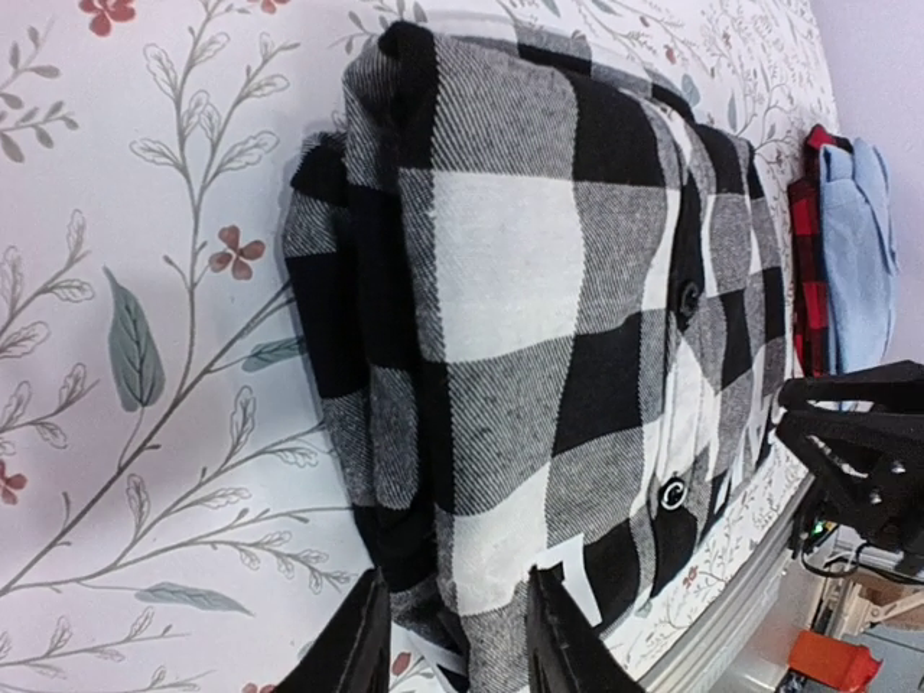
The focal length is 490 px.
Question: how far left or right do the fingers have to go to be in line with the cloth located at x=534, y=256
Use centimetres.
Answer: right 1.6

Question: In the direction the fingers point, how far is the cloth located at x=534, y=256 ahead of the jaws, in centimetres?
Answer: 4.0

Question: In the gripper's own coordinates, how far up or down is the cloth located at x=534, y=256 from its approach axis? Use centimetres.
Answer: up 5.8

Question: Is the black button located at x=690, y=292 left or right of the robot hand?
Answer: right

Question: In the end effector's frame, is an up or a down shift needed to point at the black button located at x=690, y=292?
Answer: up

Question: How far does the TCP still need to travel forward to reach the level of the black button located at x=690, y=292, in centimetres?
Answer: 8.4

